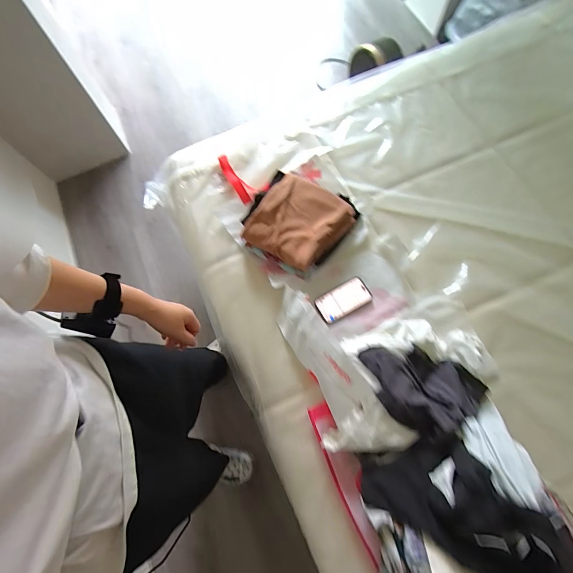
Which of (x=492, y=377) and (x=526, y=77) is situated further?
(x=526, y=77)

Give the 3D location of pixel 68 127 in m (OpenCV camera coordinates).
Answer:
(-0.963, -0.704, 1.453)

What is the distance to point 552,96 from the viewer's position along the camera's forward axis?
1122 mm

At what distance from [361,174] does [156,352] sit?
82.4 cm

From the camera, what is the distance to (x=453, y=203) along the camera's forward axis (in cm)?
101.2

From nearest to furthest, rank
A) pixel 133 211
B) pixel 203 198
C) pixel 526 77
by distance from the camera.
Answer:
pixel 203 198 → pixel 526 77 → pixel 133 211

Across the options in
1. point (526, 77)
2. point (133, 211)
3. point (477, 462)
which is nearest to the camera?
point (477, 462)

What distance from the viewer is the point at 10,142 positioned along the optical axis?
4.771 feet

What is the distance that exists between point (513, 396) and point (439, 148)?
2.550 ft

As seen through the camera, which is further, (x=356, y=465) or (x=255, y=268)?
(x=255, y=268)

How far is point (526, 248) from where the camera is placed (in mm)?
969

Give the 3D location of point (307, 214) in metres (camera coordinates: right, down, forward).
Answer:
(0.059, -0.202, 0.923)

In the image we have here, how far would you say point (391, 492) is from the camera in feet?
2.171

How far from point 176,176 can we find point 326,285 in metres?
0.607

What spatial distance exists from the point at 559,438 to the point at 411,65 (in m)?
1.282

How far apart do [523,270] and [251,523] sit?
117.4cm

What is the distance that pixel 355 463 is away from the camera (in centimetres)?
75.5

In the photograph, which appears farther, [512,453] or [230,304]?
[230,304]

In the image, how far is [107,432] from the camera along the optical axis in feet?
1.278

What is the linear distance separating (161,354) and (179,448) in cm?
18.5

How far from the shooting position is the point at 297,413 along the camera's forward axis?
82.7 cm

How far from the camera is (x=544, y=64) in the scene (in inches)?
44.69

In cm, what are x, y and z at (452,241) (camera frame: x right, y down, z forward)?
(48.5, -13.2, 95.9)
